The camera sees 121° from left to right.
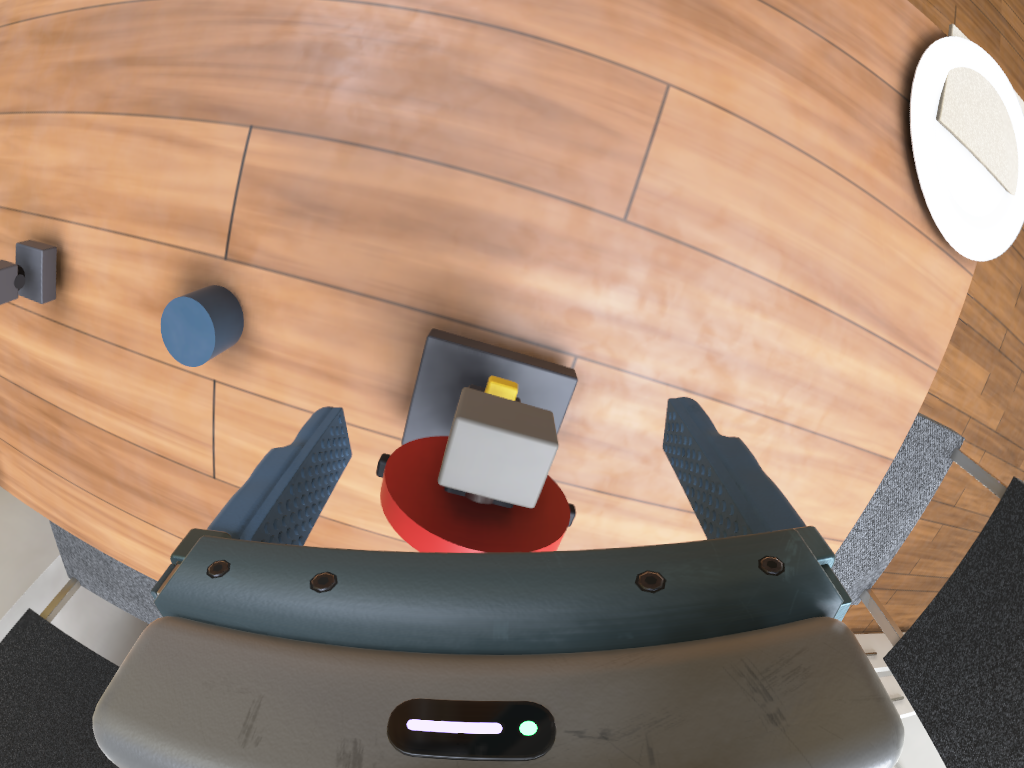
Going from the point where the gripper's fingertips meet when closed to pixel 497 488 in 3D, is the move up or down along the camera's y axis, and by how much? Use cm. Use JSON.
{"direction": "down", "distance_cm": 3.0}

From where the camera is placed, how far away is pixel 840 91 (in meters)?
0.282

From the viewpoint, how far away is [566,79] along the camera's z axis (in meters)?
0.293

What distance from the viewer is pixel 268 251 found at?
13.24 inches

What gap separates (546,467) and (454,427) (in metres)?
0.042

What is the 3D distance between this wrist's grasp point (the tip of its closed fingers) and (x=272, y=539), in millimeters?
85

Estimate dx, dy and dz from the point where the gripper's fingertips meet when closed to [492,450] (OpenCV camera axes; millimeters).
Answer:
(-6, 12, 36)

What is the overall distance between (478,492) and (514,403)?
45 mm

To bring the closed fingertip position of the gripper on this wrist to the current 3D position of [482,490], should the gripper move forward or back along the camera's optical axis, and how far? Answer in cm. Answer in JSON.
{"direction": "forward", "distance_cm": 4.4}

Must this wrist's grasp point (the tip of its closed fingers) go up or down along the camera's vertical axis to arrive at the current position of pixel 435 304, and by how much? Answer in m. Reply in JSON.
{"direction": "up", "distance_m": 0.074}

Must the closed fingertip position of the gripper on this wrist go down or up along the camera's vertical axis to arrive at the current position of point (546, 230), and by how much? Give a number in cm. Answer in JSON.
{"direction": "up", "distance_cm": 12.5}

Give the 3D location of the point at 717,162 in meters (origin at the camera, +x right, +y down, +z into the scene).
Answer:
(0.153, -0.165, 0.312)

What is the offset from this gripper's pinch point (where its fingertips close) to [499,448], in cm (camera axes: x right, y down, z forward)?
(-0.3, 1.1, 3.6)

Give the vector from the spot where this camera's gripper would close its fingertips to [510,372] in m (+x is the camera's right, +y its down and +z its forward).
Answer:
(0.002, -0.023, 0.172)

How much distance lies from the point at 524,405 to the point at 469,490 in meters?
0.048

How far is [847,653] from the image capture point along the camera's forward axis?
4.7 centimetres

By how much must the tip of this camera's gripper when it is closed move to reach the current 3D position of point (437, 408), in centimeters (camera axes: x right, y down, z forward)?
(-5.1, 0.2, 18.2)

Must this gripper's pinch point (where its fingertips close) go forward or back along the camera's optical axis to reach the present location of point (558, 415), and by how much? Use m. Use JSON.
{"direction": "forward", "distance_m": 0.184}

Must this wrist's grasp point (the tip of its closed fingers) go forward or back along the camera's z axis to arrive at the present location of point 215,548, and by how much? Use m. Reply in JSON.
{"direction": "back", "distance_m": 0.090}

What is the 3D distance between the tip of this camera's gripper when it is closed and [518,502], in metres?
0.059
